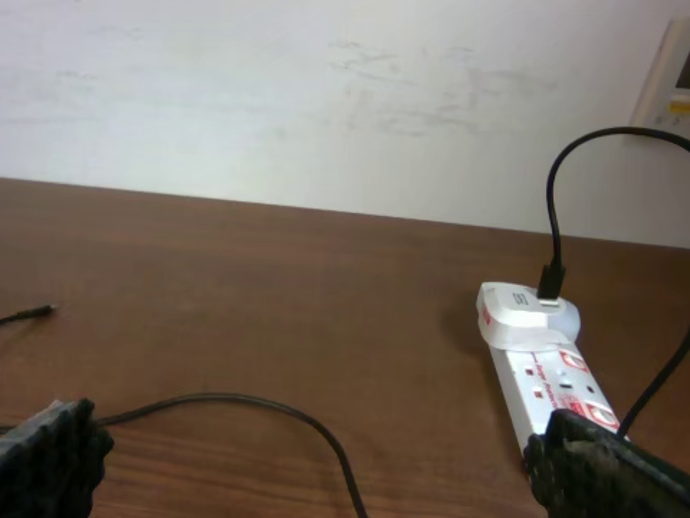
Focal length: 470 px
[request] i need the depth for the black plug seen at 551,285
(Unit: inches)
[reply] 14.6 in
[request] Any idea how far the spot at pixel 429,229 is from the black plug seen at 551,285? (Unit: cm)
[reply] 25.7 cm
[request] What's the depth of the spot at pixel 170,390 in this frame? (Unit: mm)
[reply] 325 mm
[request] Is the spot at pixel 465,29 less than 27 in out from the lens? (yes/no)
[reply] yes
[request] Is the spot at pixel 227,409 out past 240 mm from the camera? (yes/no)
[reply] yes
